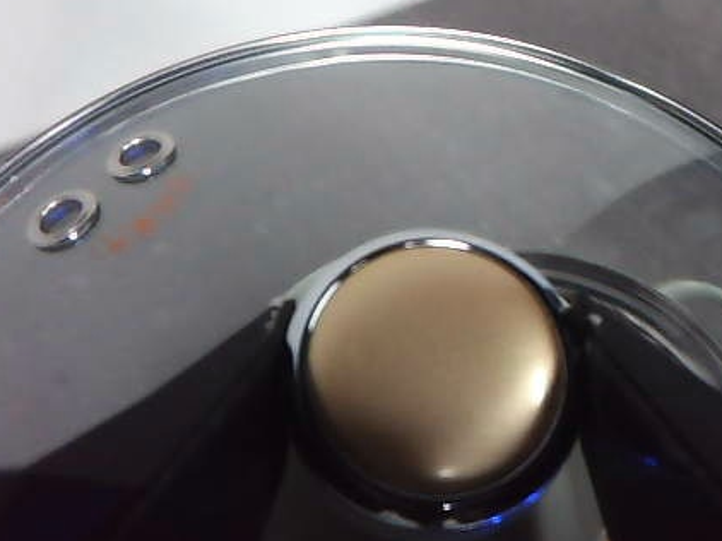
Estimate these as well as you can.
Q1. width check, the knob vs 30 mm: is it wider
Return a boolean.
A1. true

Q2. Depth reading at the knob, in millimeters?
A2. 110 mm

